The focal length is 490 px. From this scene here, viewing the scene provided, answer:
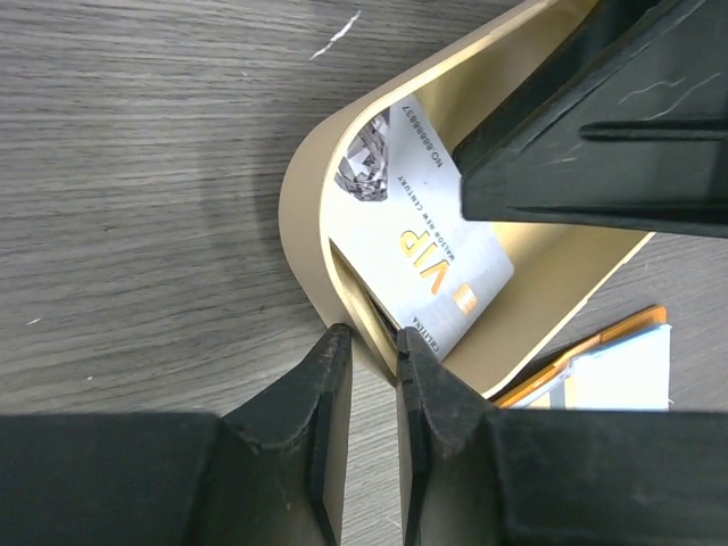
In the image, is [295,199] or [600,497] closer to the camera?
[600,497]

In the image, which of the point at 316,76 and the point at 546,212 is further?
the point at 316,76

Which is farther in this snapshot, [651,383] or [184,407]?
[651,383]

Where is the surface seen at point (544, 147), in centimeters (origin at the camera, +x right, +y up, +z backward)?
(4.6, 3.2, -12.4)

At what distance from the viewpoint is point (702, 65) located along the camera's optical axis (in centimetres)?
11.2

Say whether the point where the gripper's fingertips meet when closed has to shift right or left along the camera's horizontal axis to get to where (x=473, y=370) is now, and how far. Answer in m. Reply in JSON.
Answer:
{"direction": "right", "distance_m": 0.038}

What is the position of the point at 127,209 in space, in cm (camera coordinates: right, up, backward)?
(-6.8, 1.8, -14.3)

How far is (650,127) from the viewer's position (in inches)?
4.65

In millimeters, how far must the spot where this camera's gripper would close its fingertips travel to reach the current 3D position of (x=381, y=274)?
22

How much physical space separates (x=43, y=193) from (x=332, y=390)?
0.326 ft

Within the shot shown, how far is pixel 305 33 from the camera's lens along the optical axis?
0.160 metres

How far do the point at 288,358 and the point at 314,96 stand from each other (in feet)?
0.296

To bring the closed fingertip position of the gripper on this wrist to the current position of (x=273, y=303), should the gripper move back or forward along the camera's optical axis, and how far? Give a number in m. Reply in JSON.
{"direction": "forward", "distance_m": 0.019}

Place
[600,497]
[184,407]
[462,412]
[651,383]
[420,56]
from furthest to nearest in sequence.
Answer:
[651,383] > [420,56] > [184,407] > [462,412] > [600,497]

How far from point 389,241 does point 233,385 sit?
7.1 cm

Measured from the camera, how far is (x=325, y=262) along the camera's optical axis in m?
0.129

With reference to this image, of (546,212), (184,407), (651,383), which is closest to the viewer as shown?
(546,212)

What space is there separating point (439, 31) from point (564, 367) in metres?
0.162

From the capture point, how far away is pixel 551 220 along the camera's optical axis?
0.131 meters

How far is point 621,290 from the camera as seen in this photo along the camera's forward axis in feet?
0.861

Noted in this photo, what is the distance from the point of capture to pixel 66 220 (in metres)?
0.136

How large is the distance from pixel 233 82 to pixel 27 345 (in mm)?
95

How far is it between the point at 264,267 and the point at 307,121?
51 millimetres

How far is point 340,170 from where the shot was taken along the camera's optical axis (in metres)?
0.149

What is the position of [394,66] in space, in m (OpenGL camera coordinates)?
(0.011, 0.075, -0.178)

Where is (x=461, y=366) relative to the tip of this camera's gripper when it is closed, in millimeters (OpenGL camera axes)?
(34, -16, -30)

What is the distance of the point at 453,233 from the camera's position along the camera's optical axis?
175 millimetres
